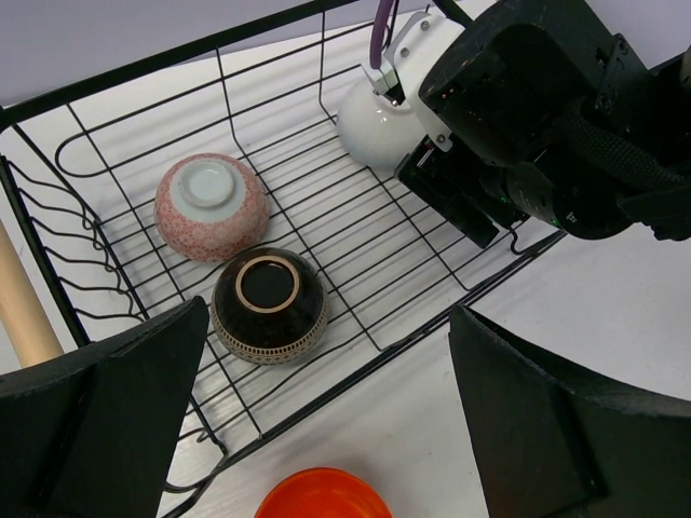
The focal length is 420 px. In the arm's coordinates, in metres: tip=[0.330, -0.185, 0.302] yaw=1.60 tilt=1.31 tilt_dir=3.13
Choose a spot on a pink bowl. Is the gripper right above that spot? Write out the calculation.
Pink bowl: pixel (211, 204)
Spot straight below the gripper: (295, 399)
Offset right in the image ≈ -0.090 m
Offset up in the image ≈ 0.161 m
Image right, in the arm's axes = (cos(yaw), sin(yaw)) = (cos(1.60), sin(1.60)) = (-0.029, 1.000)
Image up, in the arm's axes = (-sin(yaw), cos(yaw)) = (-1.000, -0.029)
Move = offset right * image right + offset up * image up = -0.090 * (-0.029, 1.000) + 0.161 * (-1.000, -0.029) = (-0.158, -0.095) m
Goal = tip + move = (0.330, -0.185) + (-0.158, -0.095) = (0.172, -0.280) m
Distance to move = sqrt((-0.158)^2 + (-0.095)^2) = 0.184 m
Lined up (within 0.02 m)? 0.184 >= 0.02, so no
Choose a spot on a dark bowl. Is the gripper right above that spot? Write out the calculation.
Dark bowl: pixel (269, 305)
Spot straight below the gripper: (295, 399)
Offset right in the image ≈ -0.028 m
Offset up in the image ≈ 0.065 m
Image right, in the arm's axes = (cos(yaw), sin(yaw)) = (cos(1.60), sin(1.60)) = (-0.029, 1.000)
Image up, in the arm's axes = (-sin(yaw), cos(yaw)) = (-1.000, -0.029)
Move = offset right * image right + offset up * image up = -0.028 * (-0.029, 1.000) + 0.065 * (-1.000, -0.029) = (-0.064, -0.030) m
Goal = tip + move = (0.330, -0.185) + (-0.064, -0.030) = (0.266, -0.215) m
Distance to move = sqrt((-0.064)^2 + (-0.030)^2) = 0.071 m
Lined up (within 0.02 m)? 0.071 >= 0.02, so no
